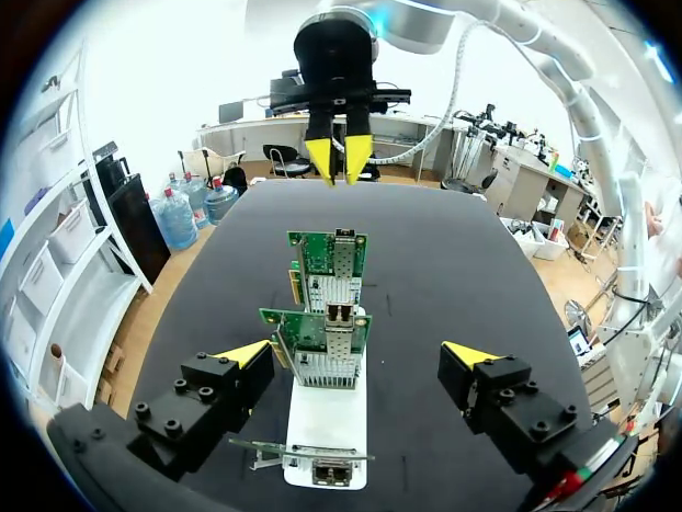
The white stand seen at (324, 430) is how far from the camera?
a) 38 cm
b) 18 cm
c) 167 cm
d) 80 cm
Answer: b) 18 cm
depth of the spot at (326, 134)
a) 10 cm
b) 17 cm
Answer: b) 17 cm
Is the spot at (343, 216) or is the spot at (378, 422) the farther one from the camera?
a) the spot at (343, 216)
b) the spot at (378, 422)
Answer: a) the spot at (343, 216)
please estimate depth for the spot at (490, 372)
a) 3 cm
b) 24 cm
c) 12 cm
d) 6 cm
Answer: d) 6 cm
